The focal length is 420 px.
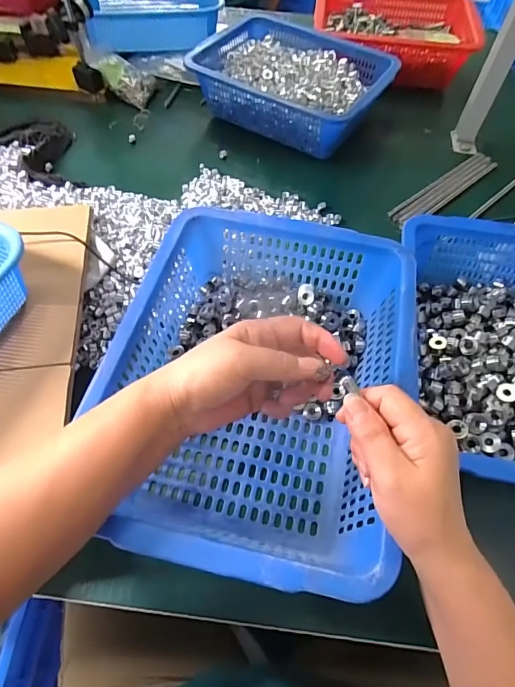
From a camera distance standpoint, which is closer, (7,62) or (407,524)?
(407,524)

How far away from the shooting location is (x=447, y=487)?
0.27m

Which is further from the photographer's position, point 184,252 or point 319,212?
point 319,212

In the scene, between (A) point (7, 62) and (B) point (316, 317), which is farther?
(A) point (7, 62)

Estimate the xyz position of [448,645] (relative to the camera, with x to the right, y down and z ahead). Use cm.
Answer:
(13.2, 20.9, 29.2)

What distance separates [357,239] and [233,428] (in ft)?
0.83

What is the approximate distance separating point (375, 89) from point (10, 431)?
2.265 ft

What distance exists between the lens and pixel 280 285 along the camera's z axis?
0.52 metres

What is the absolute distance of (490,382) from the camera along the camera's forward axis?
16.76 inches

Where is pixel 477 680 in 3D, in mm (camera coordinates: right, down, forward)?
(143, 219, 274)

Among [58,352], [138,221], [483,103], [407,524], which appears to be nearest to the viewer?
[407,524]

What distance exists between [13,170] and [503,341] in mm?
726

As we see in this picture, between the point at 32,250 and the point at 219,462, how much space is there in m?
0.34

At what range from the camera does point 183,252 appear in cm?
48.3

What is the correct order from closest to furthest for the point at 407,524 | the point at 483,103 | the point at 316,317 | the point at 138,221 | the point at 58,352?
1. the point at 407,524
2. the point at 58,352
3. the point at 316,317
4. the point at 138,221
5. the point at 483,103

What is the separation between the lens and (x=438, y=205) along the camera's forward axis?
2.196 feet

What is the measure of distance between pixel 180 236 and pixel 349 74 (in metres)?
0.50

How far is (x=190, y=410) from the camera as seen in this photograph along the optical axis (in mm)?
299

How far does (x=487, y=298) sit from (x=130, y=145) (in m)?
0.63

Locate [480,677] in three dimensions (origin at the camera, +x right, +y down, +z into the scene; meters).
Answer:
(0.143, 0.214, 0.270)

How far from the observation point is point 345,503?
399 mm

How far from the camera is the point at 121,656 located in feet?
1.73

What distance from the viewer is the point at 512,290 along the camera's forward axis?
549mm
